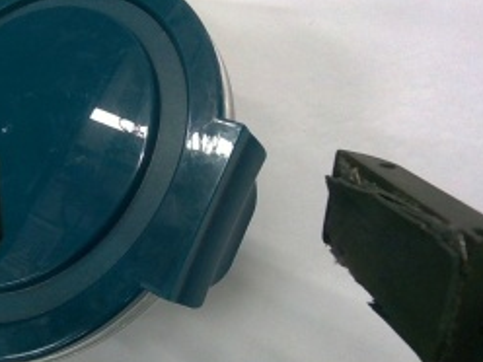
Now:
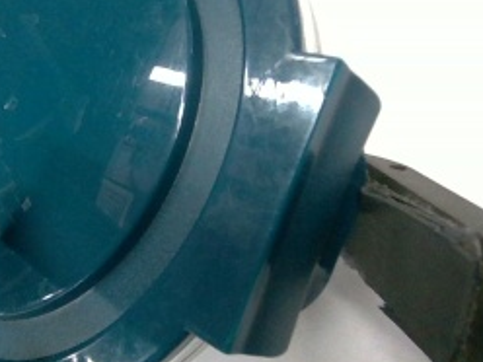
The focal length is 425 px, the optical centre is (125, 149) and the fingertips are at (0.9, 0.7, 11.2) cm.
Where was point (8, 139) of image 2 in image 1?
[5, 157]
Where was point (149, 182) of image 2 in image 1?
[119, 194]
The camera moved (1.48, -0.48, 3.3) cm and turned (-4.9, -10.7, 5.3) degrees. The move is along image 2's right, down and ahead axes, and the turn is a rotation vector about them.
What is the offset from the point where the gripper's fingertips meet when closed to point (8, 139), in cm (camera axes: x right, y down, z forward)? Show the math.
Same point in image 1: (5, 157)
Lens distortion: small
Without the rotation = (5, 157) rotated by (4.9, 10.7, -5.3) degrees = (87, 128)
Shift in x = 87 − 8 = 79 px
Pixels from centre = 87 − 125 = -38 px
Depth = (focal length × move right − pixels from centre × move ahead) ÷ shift = (425 × 1.48 − (-38) × 3.3) ÷ 79 = (629 − (-125.4)) ÷ 79 = 754.4 ÷ 79 = 9.5 cm
Right of the camera = (x − centre x) × depth ÷ focal length = (8 − 125) × 9.5 ÷ 425 = -2.6 cm
Down from the camera = (y − centre y) × depth ÷ focal length = (139 − 149) × 9.5 ÷ 425 = -0.2 cm
From the fingertips = (right, down, depth) − fingertips = (-2.6, -0.2, 9.5) − (0.9, 0.7, 11.2) = (-3.5, -0.9, -1.7) cm
Between the fingers? maybe
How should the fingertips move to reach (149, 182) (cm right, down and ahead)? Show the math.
Same point in image 1: (119, 194)
Lens distortion: small
Without the rotation = (119, 194) rotated by (4.9, 10.7, -5.3) degrees = (201, 155)
Shift in x = 201 − 149 = 52 px
Pixels from centre = 201 − 125 = 76 px
Depth = (focal length × move right − pixels from centre × move ahead) ÷ shift = (425 × 1.48 − 76 × 3.3) ÷ 52 = (629 − 250.8) ÷ 52 = 378.2 ÷ 52 = 7.3 cm
Right of the camera = (x − centre x) × depth ÷ focal length = (149 − 125) × 7.3 ÷ 425 = 0.4 cm
Down from the camera = (y − centre y) × depth ÷ focal length = (182 − 149) × 7.3 ÷ 425 = 0.6 cm
From the fingertips = (right, down, depth) − fingertips = (0.4, 0.6, 7.3) − (0.9, 0.7, 11.2) = (-0.5, -0.1, -3.9) cm
Between the fingers? maybe
